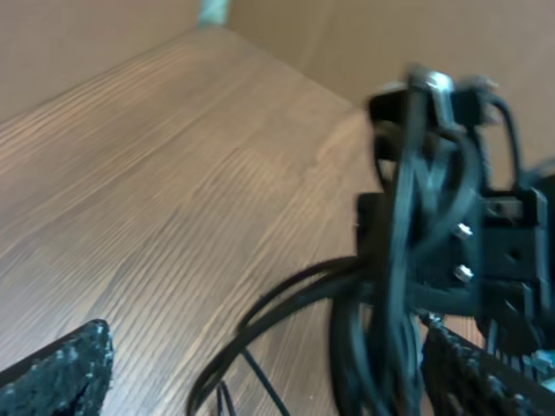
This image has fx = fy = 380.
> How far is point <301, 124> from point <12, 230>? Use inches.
approx. 19.8 in
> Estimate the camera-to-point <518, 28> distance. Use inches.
approx. 25.4 in
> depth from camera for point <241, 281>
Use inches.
approx. 18.6 in
